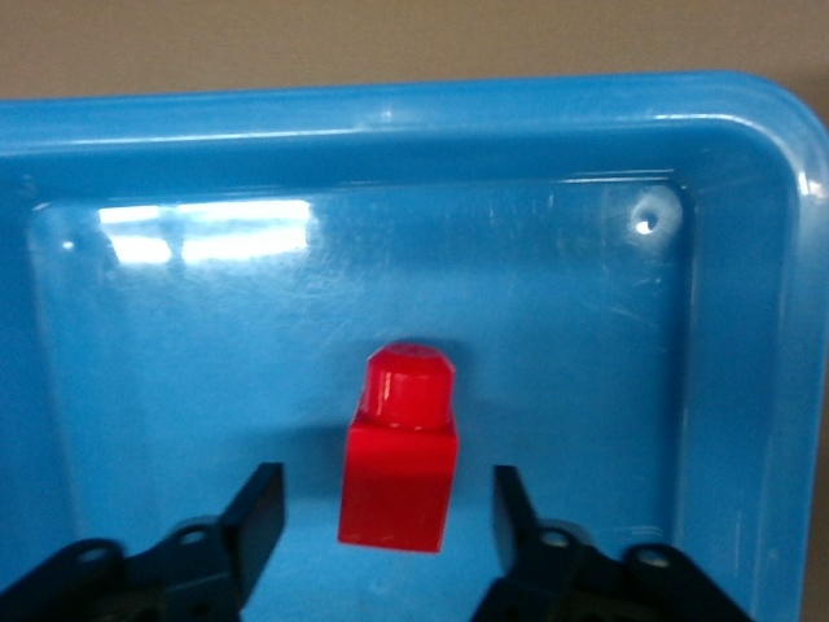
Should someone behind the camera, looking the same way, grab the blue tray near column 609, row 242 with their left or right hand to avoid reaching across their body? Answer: right
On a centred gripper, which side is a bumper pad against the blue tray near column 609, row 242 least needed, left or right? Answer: left
